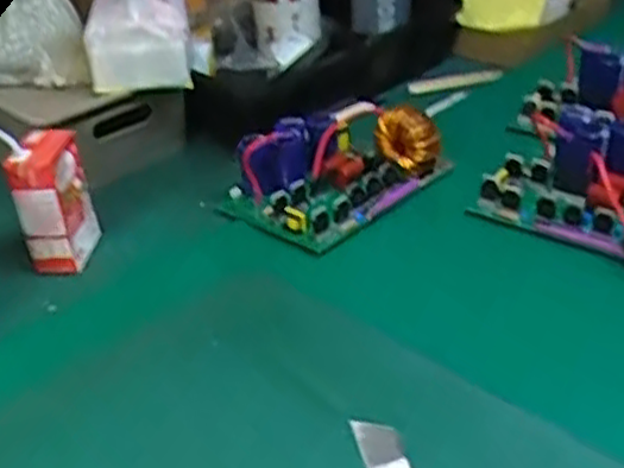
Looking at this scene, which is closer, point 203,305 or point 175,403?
point 175,403

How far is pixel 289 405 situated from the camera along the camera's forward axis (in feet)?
1.77

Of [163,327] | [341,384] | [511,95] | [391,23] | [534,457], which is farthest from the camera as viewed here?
[391,23]

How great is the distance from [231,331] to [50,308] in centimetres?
15.4

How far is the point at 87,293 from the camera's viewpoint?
661 mm

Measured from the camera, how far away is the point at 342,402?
54.5 centimetres

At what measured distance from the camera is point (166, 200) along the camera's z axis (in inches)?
30.87

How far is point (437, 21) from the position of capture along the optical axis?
1.04 meters

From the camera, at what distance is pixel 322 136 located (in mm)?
766

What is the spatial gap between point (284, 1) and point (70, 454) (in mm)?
641

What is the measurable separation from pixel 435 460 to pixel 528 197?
0.27 metres

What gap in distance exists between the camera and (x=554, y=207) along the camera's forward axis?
0.67 meters

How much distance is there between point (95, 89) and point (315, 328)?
1.166 ft

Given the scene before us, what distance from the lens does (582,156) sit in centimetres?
69.9

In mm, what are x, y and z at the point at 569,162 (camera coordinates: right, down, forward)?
(222, -62, 719)

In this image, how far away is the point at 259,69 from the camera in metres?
1.01

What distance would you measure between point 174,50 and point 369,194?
22.6cm

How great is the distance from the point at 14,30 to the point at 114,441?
0.47 meters

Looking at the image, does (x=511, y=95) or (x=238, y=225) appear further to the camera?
(x=511, y=95)

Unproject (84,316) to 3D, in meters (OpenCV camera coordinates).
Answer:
(-0.176, 0.064, 0.633)

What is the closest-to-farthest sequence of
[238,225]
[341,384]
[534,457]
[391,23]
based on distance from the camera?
[534,457], [341,384], [238,225], [391,23]

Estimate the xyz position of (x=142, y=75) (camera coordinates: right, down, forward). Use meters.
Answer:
(-0.160, -0.149, 0.768)

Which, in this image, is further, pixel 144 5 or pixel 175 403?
pixel 144 5
